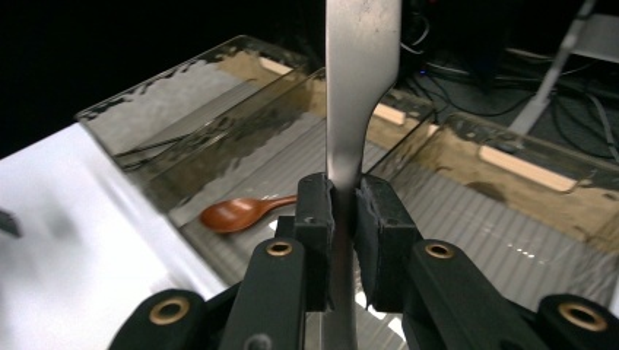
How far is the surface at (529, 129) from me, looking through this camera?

~133 cm

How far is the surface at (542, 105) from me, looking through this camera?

~141 cm

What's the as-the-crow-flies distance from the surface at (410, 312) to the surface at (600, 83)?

~192 cm

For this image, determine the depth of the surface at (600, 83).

~142 cm

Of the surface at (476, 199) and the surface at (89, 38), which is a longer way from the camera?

the surface at (89, 38)

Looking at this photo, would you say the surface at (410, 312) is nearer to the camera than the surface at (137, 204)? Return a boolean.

true

